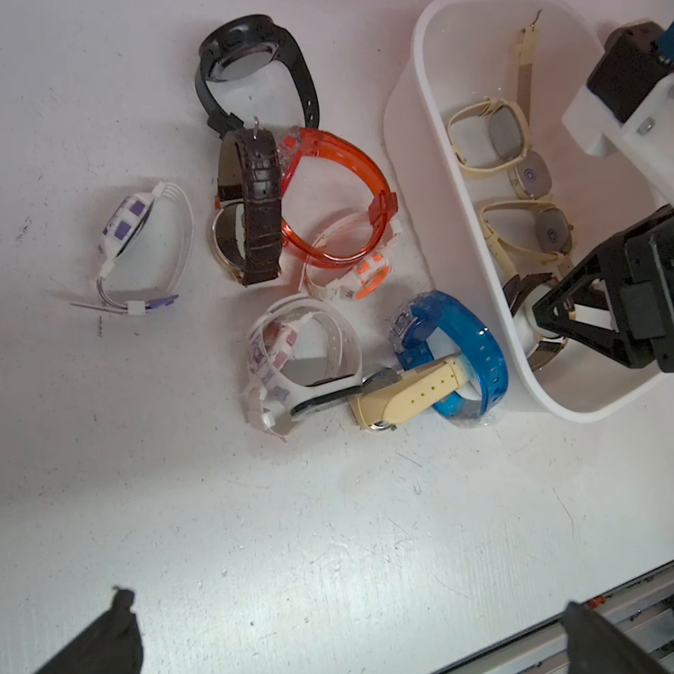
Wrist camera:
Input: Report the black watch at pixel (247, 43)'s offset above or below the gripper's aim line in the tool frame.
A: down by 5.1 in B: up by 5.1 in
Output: B
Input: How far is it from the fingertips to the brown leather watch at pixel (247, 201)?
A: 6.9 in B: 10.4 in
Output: A
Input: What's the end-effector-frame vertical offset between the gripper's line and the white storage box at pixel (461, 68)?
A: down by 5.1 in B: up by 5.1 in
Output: B
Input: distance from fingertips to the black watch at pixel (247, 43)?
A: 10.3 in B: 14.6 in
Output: A
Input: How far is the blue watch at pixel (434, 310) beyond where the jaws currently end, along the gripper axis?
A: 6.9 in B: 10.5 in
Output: A
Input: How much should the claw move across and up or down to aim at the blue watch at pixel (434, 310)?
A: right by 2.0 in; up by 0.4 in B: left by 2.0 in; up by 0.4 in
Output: A
